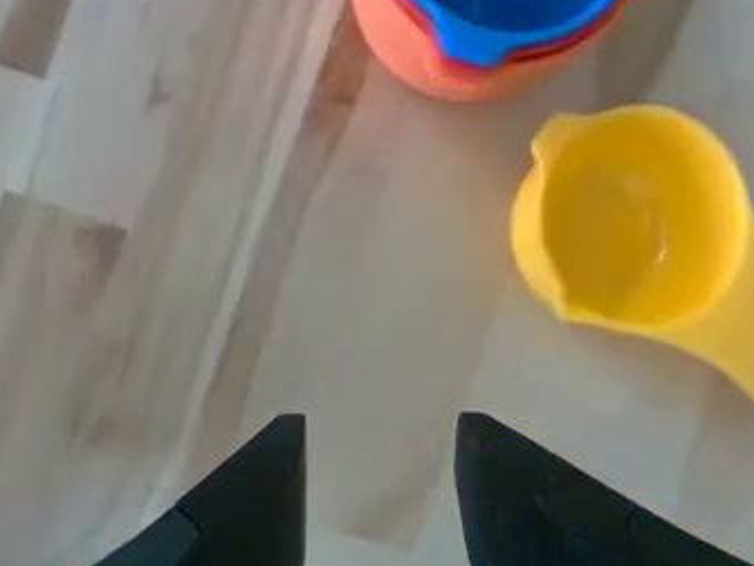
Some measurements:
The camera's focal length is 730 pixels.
Operator: Which way should the camera turn, right or left, for the yellow measuring cup to still be visible after whatever is at the centre of the current view has left the frame?
[A] left
[B] right
Robot: [B]
Operator: If the gripper pulled the yellow measuring cup sideways toward itself, which way would the yellow measuring cup slide, left or right, from the camera's view?
[A] right
[B] left
Robot: [B]
